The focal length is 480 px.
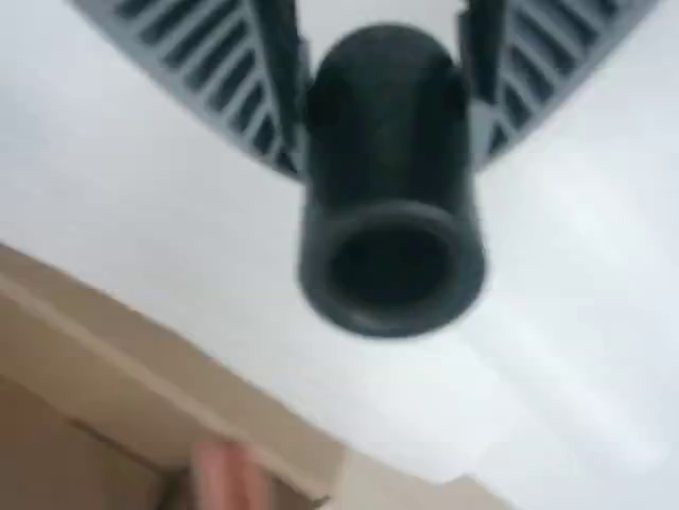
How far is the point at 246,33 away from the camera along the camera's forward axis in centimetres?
10.0

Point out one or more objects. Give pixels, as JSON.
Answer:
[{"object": "cardboard box", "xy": [96, 351]}, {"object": "sleeve", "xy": [386, 181]}]

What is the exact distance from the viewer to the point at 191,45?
94 millimetres

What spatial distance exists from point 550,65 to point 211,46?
0.223 feet

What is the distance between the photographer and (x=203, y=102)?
100mm

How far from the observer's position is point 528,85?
10.3 cm

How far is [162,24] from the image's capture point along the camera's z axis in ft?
0.29

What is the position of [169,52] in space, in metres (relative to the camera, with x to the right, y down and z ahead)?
(-0.031, -0.037, 0.092)

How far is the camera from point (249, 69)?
0.347 feet

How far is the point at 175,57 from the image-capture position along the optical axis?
0.09m

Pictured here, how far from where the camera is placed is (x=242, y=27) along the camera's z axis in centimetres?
9.9

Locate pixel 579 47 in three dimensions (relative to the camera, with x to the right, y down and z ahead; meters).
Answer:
(0.046, -0.038, 0.091)
